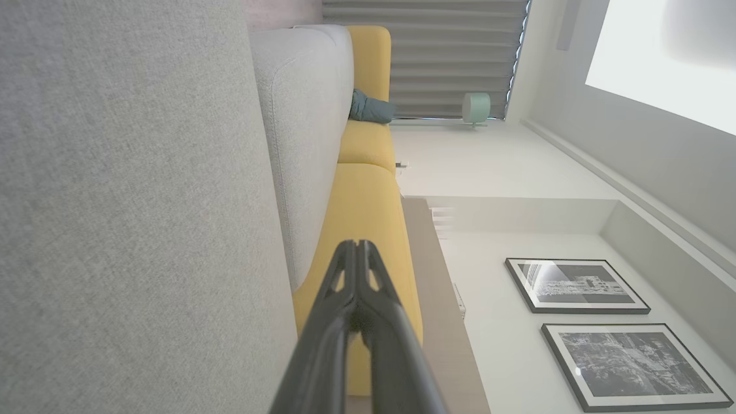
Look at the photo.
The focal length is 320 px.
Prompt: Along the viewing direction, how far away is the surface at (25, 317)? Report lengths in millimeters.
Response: 112 millimeters

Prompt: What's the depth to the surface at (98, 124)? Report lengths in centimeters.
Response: 14.5 centimeters

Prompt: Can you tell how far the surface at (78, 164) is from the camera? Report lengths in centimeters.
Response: 13.4 centimeters

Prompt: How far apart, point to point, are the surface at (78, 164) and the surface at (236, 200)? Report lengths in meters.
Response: 0.160 meters

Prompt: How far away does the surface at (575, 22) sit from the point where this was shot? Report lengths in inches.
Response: 121.1 inches

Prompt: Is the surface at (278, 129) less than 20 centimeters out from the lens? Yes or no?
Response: no

